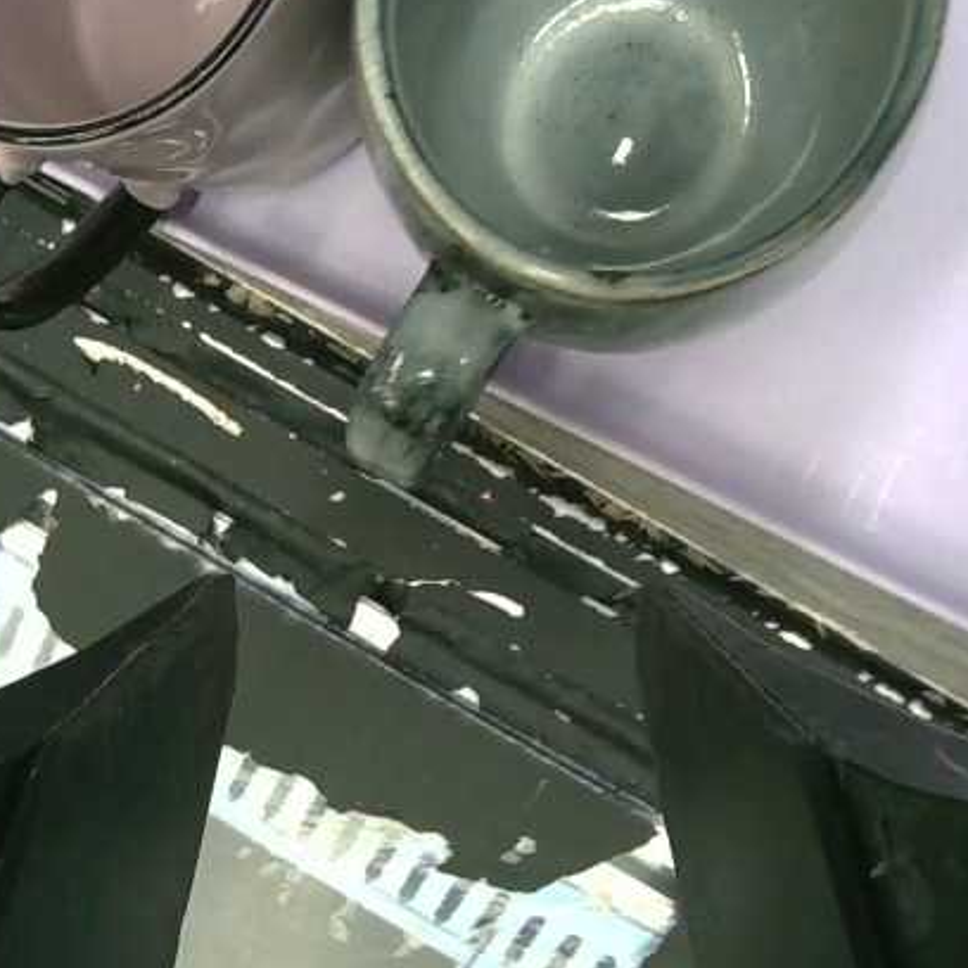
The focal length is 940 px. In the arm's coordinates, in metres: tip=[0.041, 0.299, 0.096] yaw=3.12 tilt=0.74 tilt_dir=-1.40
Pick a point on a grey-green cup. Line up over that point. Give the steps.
Grey-green cup: pixel (627, 105)
Going straight down, the gripper lands at: (501, 511)
Offset right in the image: about 0.029 m
Offset up in the image: about 0.094 m
Image right, in the arm's axes = (cos(yaw), sin(yaw)) = (cos(3.12), sin(3.12)) = (-1.000, 0.022)
Image up, in the arm's axes = (-sin(yaw), cos(yaw)) = (-0.022, -1.000)
Move = offset right * image right + offset up * image up = 0.029 * (-1.000, 0.022) + 0.094 * (-0.022, -1.000) = (-0.031, -0.093) m
Goal = tip + move = (0.041, 0.299) + (-0.031, -0.093) = (0.010, 0.206) m
Distance to move = sqrt((-0.031)^2 + (-0.093)^2) = 0.098 m
Lined up before moving (within 0.02 m)? 0.098 >= 0.02, so no
